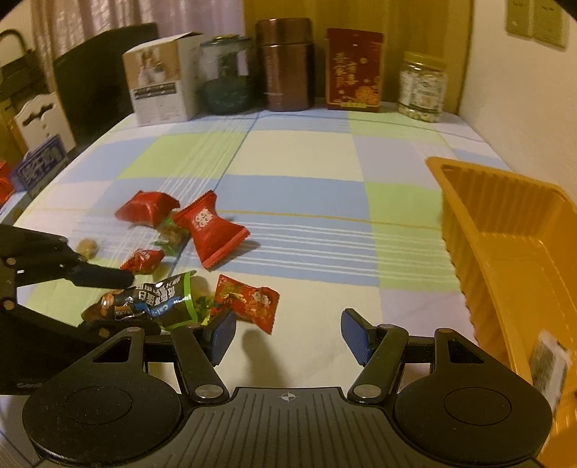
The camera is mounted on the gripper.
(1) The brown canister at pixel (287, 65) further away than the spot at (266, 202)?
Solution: yes
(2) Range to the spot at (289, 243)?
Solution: approximately 23.3 centimetres
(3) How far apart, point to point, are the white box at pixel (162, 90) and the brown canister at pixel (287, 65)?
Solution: approximately 24.8 centimetres
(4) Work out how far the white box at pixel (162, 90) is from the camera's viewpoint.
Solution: approximately 42.7 centimetres
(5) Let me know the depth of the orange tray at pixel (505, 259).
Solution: approximately 20.3 centimetres
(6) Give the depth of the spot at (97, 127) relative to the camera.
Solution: approximately 67.7 centimetres
